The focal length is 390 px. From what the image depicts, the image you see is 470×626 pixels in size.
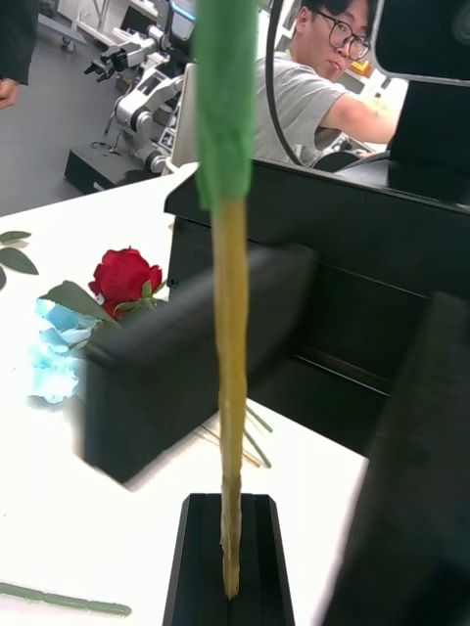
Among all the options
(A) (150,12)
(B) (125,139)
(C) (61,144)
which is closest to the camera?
(B) (125,139)

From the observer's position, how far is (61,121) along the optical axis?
3.02 meters

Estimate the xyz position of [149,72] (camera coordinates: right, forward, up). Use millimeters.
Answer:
(-461, 2101, 1331)

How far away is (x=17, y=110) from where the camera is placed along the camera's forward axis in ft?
9.12

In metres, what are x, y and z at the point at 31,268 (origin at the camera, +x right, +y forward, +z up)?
(-0.270, 0.513, 0.060)

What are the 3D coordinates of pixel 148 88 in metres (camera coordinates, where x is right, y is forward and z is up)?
(-0.458, 2.068, 1.224)

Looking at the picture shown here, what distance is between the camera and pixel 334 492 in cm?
47.0

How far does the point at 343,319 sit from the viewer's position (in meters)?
0.09

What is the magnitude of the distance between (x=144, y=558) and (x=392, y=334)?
32.9 centimetres

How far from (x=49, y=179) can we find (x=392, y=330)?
258.6 centimetres

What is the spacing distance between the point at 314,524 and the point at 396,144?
416mm

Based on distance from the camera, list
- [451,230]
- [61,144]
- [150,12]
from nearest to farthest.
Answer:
[451,230]
[61,144]
[150,12]

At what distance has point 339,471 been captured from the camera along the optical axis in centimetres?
49.9

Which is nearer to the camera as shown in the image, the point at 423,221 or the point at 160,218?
the point at 423,221

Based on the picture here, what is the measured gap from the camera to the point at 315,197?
0.08 m

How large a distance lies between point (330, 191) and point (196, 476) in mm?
378

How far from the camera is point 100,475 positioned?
35.3 centimetres

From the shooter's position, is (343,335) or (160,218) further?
(160,218)

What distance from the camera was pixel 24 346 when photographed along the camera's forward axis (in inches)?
16.43

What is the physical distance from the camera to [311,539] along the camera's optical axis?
0.41m

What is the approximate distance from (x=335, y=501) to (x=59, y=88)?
4.31 m

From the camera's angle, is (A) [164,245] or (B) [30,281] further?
(A) [164,245]

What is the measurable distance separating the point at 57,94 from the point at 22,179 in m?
1.84
